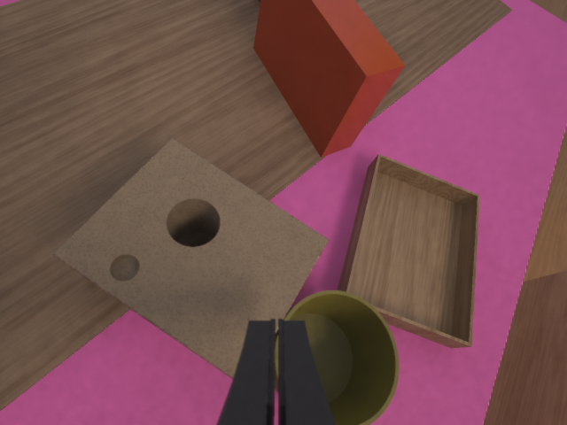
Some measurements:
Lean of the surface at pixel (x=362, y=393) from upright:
6°
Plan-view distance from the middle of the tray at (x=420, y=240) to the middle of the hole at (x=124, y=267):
0.154 m
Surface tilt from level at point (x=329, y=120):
90°
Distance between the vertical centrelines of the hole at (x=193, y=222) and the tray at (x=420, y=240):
0.128 m
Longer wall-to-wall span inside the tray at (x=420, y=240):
0.094 m
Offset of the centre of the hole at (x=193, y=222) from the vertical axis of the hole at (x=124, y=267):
0.032 m
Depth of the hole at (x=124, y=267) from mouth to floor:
0.005 m
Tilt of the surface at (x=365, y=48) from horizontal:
0°
